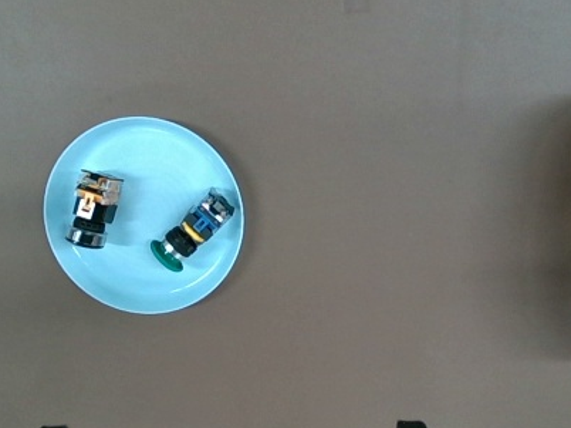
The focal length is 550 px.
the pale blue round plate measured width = 18.6 cm
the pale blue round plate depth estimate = 51.1 cm
